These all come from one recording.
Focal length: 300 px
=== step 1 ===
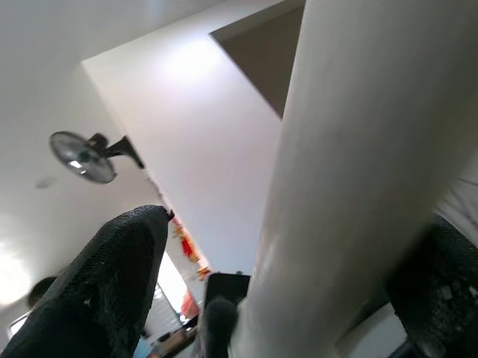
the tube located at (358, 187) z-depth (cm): 5
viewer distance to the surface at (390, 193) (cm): 5
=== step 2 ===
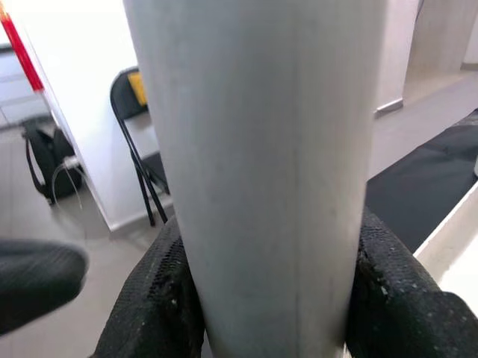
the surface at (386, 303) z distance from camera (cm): 6
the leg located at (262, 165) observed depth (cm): 5
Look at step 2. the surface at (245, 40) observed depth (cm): 4
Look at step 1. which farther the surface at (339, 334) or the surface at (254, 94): surface at (254, 94)
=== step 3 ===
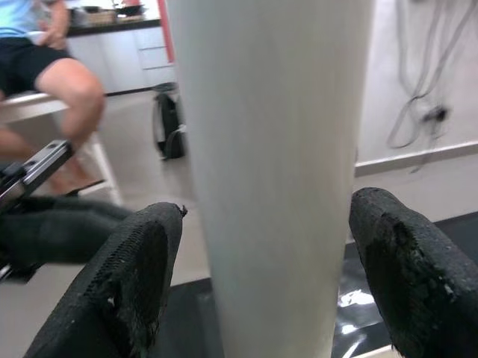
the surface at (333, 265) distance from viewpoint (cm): 7
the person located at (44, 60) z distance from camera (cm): 91
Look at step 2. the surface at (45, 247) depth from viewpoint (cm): 12
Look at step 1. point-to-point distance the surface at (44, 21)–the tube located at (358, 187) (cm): 104
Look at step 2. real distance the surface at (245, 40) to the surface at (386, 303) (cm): 5
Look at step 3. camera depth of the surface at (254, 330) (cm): 8
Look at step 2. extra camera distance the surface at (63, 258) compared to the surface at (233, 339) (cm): 5
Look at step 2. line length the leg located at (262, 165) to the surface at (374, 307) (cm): 4
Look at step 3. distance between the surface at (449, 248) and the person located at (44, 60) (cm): 113
